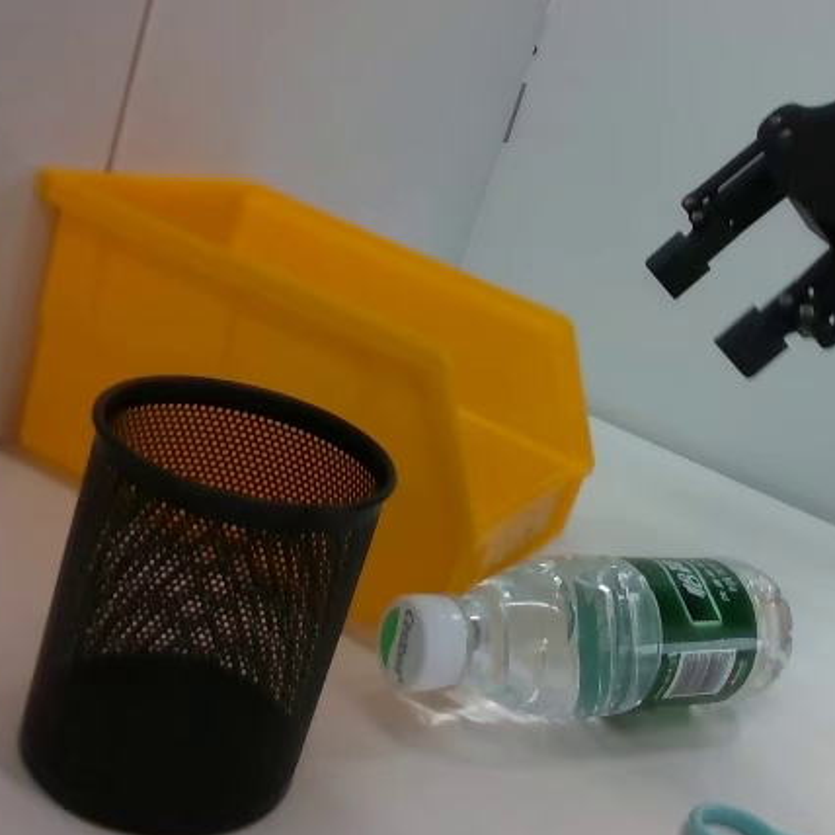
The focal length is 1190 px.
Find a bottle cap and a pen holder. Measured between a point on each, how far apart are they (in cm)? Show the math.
Bottle cap: pixel (422, 642), depth ≈ 37.7 cm
Pen holder: pixel (233, 500), depth ≈ 29.2 cm
Gap across the image ≈ 6.4 cm
Depth gap = 37.7 − 29.2 = 8.5 cm
Total distance = √(gap across the image² + depth gap²) = √(6.4² + 8.5²) = 10.6 cm
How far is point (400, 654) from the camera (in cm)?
38.4
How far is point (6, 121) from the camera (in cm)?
44.2
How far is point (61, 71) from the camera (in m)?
0.46
